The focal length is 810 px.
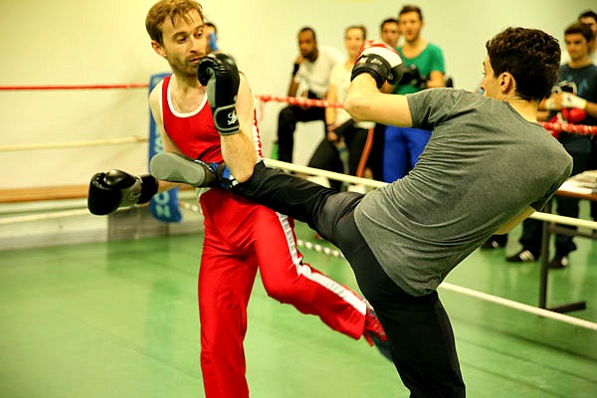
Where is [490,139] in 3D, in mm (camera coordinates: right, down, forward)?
(417, -129, 1772)

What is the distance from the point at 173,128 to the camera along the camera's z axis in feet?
8.44

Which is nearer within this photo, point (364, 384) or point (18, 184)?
point (364, 384)

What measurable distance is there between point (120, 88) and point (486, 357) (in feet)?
11.1

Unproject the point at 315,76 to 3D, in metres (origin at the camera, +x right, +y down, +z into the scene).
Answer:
(0.14, -0.97, 6.43)

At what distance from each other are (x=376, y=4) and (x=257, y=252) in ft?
18.5

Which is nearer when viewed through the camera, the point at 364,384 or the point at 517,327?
the point at 364,384

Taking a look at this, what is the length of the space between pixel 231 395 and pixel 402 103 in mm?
1019

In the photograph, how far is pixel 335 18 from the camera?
24.1 ft

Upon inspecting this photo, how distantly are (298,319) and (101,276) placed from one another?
1.36 metres

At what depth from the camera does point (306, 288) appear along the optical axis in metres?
2.40

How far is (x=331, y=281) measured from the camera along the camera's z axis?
2.47 metres

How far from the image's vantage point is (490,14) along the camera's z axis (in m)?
8.55

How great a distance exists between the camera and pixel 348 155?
19.3ft

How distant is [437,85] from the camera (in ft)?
16.6

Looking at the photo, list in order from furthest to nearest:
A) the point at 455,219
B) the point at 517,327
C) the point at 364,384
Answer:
the point at 517,327 → the point at 364,384 → the point at 455,219

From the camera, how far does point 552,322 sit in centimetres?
401

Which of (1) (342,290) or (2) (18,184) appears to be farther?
(2) (18,184)

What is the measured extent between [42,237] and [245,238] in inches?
136

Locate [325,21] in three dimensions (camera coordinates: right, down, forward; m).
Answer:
(0.24, -1.58, 7.27)

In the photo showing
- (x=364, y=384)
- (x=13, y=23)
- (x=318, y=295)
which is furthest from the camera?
(x=13, y=23)

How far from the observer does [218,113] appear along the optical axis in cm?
222

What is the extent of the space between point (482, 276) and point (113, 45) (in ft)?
10.3
